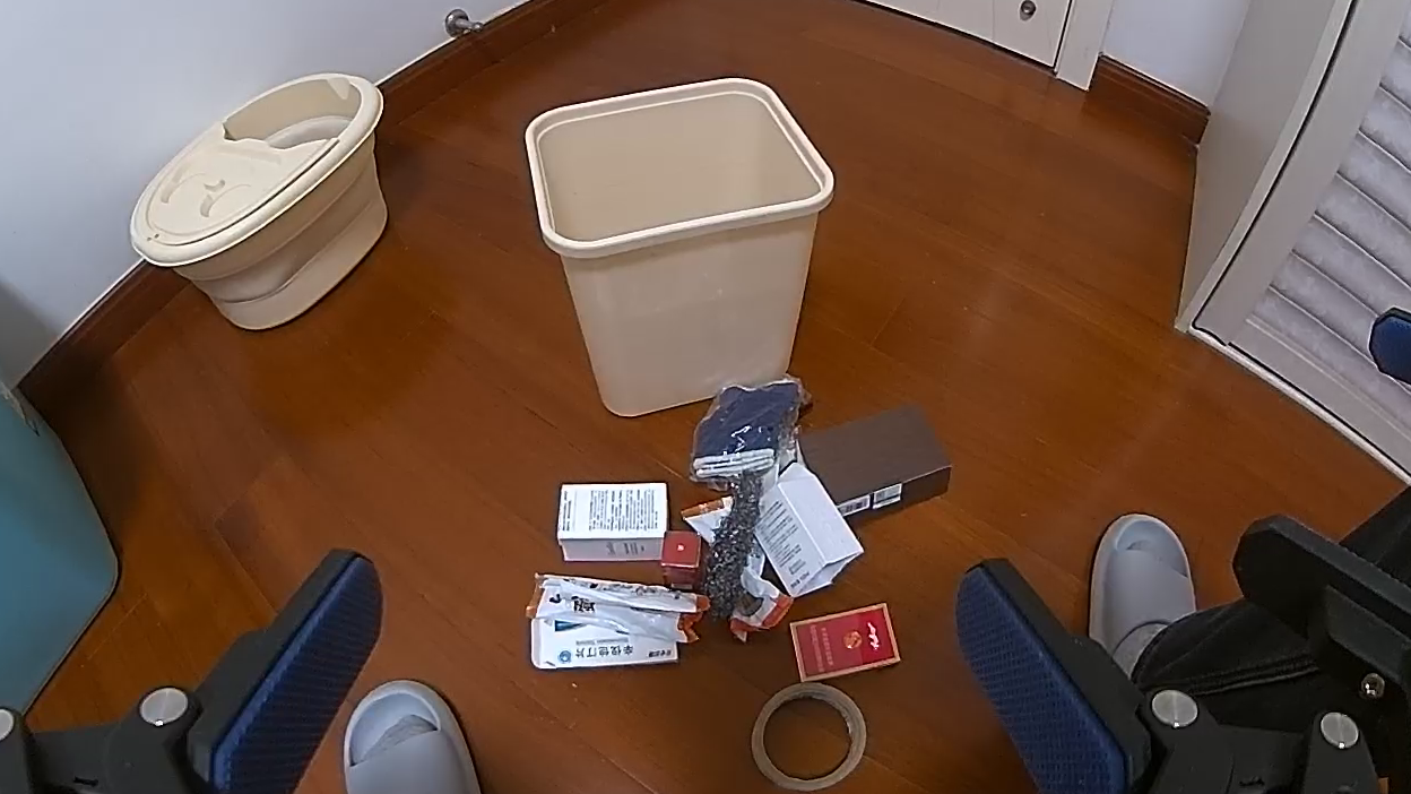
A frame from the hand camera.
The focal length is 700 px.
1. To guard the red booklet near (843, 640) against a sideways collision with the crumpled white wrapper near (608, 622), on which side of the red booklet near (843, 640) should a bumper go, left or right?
Left
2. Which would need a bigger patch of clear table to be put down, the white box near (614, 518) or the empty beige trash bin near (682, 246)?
The empty beige trash bin
